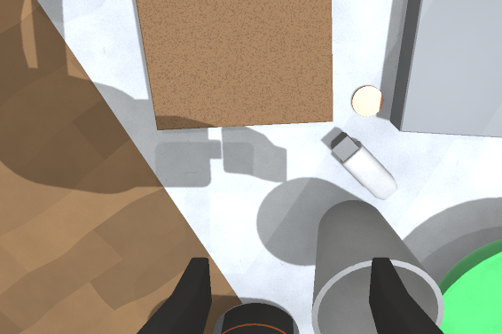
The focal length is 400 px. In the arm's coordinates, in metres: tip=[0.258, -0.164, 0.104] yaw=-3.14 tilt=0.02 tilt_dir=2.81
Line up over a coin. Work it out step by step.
Coin: pixel (367, 101)
Going straight down, the gripper lands at: (288, 179)
Gap right in the image: about 0.049 m
Gap up in the image: about 0.053 m
Image right, in the arm's axes = (cos(yaw), sin(yaw)) = (cos(-3.14), sin(-3.14)) = (-1.000, -0.002)
Image up, in the arm's axes = (-sin(yaw), cos(yaw)) = (0.002, -1.000)
Move = gap right * image right + gap up * image up = 0.049 * (-1.000, -0.002) + 0.053 * (0.002, -1.000) = (-0.049, -0.053) m
Goal = tip + move = (0.258, -0.164) + (-0.049, -0.053) = (0.209, -0.217) m
Length of the move = sqrt((-0.049)^2 + (-0.053)^2) = 0.072 m
Lined up before the move (within 0.02 m)? 0.072 >= 0.02, so no
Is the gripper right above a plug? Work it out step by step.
Plug: pixel (364, 167)
Going straight down, the gripper lands at: (288, 179)
Gap right in the image: about 0.047 m
Gap up in the image: about 0.016 m
Image right, in the arm's axes = (cos(yaw), sin(yaw)) = (cos(-3.14), sin(-3.14)) = (-1.000, -0.002)
Image up, in the arm's axes = (-sin(yaw), cos(yaw)) = (0.002, -1.000)
Move = gap right * image right + gap up * image up = 0.047 * (-1.000, -0.002) + 0.016 * (0.002, -1.000) = (-0.047, -0.016) m
Goal = tip + move = (0.258, -0.164) + (-0.047, -0.016) = (0.211, -0.180) m
Length of the move = sqrt((-0.047)^2 + (-0.016)^2) = 0.050 m
Lined up (within 0.02 m)? 0.050 >= 0.02, so no
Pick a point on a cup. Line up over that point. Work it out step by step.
Cup: pixel (348, 298)
Going straight down, the gripper lands at: (288, 179)
Gap right in the image: about 0.037 m
Gap up in the image: about -0.063 m
Image right, in the arm's axes = (cos(yaw), sin(yaw)) = (cos(-3.14), sin(-3.14)) = (-1.000, -0.002)
Image up, in the arm's axes = (-sin(yaw), cos(yaw)) = (0.002, -1.000)
Move = gap right * image right + gap up * image up = 0.037 * (-1.000, -0.002) + (-0.063) * (0.002, -1.000) = (-0.037, 0.063) m
Goal = tip + move = (0.258, -0.164) + (-0.037, 0.063) = (0.221, -0.101) m
Length of the move = sqrt((-0.037)^2 + 0.063^2) = 0.073 m
Lined up before the move (within 0.02 m)? 0.073 >= 0.02, so no
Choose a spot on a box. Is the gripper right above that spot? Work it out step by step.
Box: pixel (235, 31)
Going straight down, the gripper lands at: (288, 179)
Gap right in the image: about -0.028 m
Gap up in the image: about 0.096 m
Image right, in the arm's axes = (cos(yaw), sin(yaw)) = (cos(-3.14), sin(-3.14)) = (-1.000, -0.002)
Image up, in the arm's axes = (-sin(yaw), cos(yaw)) = (0.002, -1.000)
Move = gap right * image right + gap up * image up = -0.028 * (-1.000, -0.002) + 0.096 * (0.002, -1.000) = (0.028, -0.096) m
Goal = tip + move = (0.258, -0.164) + (0.028, -0.096) = (0.286, -0.260) m
Length of the move = sqrt(0.028^2 + (-0.096)^2) = 0.100 m
Lined up (within 0.02 m)? 0.100 >= 0.02, so no
